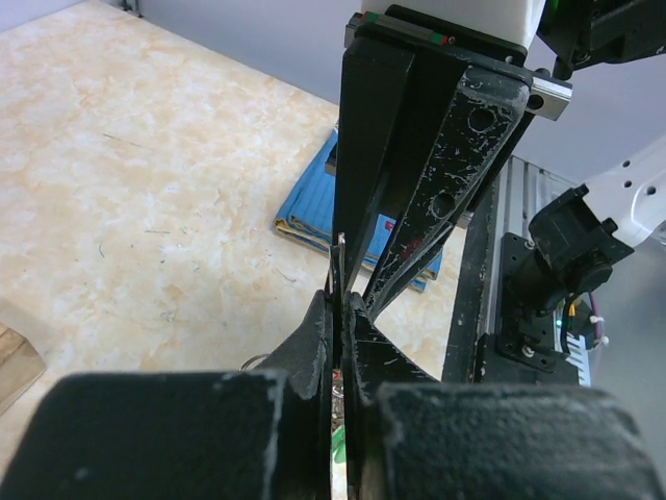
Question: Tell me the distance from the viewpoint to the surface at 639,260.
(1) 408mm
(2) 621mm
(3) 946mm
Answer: (2) 621mm

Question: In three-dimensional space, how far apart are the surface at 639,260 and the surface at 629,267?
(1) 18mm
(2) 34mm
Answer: (2) 34mm

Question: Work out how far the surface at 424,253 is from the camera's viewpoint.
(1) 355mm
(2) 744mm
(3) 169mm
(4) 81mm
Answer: (3) 169mm

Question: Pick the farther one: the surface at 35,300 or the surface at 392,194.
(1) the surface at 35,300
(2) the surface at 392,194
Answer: (1) the surface at 35,300

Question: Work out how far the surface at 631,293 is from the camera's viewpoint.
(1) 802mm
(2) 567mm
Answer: (2) 567mm

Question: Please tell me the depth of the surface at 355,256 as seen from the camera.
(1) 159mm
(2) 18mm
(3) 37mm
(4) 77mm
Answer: (1) 159mm

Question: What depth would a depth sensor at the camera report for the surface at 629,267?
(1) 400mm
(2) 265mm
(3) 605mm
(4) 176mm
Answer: (3) 605mm

